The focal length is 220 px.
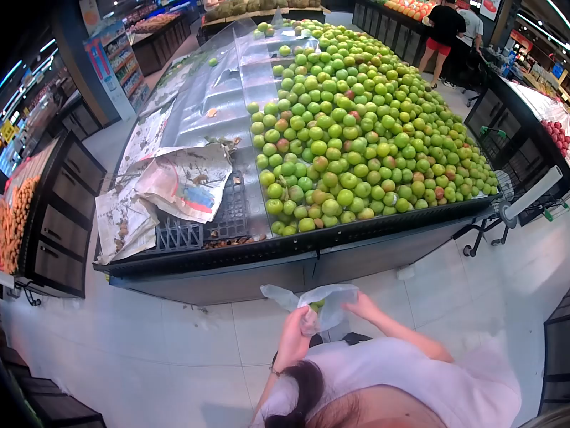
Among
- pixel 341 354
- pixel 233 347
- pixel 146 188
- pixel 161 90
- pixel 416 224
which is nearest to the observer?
pixel 341 354

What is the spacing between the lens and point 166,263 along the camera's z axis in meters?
0.560

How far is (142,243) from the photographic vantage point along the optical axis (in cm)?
56.3

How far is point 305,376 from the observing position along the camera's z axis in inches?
8.28

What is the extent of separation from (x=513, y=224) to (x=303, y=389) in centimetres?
88.4

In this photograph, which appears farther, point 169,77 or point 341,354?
point 169,77

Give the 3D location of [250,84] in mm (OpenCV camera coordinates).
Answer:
(-122, -421, 622)

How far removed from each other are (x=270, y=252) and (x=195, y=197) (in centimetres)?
27.1

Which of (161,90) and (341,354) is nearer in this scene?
(341,354)

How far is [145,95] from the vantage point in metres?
2.275

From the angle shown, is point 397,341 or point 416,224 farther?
point 416,224

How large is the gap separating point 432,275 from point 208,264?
54.86 inches

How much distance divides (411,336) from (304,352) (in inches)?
9.07

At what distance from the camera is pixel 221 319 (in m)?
1.288

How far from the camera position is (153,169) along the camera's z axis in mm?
571

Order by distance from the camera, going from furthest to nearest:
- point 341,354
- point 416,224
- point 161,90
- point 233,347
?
point 233,347, point 161,90, point 416,224, point 341,354

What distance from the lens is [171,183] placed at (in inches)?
22.45

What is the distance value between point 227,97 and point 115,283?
0.793 metres

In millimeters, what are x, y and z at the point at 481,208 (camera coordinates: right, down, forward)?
(734, -31, 579)

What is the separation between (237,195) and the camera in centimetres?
61.7

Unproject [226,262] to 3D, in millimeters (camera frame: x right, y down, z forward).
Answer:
(-177, 141, 627)

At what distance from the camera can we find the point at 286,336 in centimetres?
34.4

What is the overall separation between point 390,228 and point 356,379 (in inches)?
20.04
